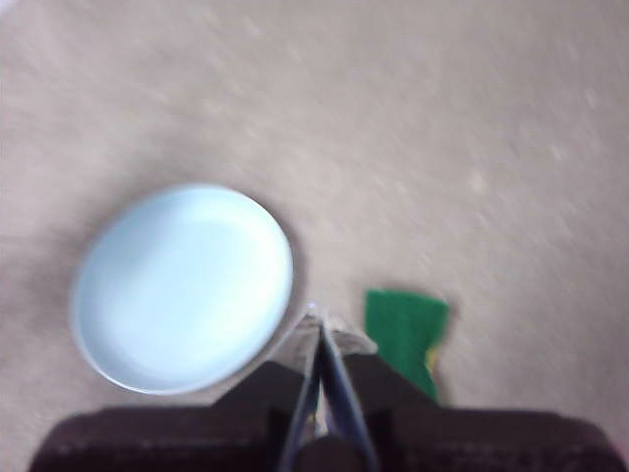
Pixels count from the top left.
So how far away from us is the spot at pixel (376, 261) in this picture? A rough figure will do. 42 centimetres.
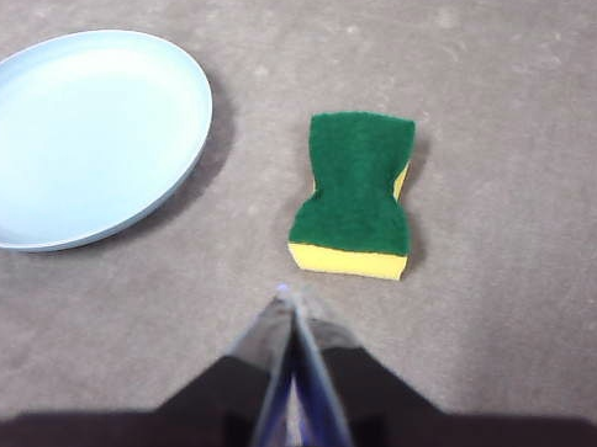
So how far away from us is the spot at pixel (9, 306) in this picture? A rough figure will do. 34 centimetres.
